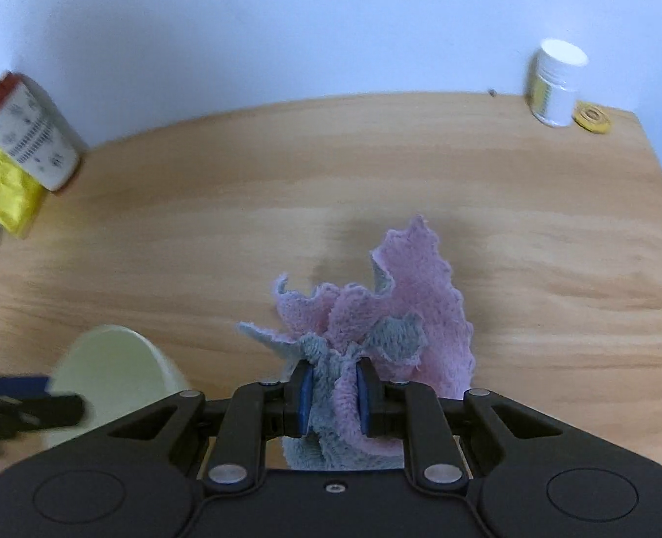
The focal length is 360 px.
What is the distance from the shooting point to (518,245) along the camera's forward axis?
224mm

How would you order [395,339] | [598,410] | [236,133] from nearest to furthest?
[395,339] < [598,410] < [236,133]

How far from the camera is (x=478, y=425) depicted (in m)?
0.07

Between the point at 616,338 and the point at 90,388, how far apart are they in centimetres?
33.0

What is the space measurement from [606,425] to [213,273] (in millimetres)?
291

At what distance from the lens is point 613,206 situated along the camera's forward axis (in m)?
0.22

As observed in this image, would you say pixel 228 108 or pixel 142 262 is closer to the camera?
pixel 142 262

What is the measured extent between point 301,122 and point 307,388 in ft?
0.90

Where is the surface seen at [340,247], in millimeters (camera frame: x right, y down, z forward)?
(6, -15, 252)

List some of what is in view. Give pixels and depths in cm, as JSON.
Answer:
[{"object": "small white-capped bottle", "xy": [554, 84], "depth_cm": 22.6}]

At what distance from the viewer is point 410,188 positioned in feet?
0.86

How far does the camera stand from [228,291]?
10.11 inches

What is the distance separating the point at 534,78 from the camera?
0.834 ft

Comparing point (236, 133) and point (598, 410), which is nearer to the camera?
point (598, 410)

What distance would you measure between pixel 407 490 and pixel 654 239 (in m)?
0.28

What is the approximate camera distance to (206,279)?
0.27m

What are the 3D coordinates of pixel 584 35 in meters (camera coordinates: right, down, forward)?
(0.205, -0.195, 0.198)

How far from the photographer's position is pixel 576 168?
0.782 ft
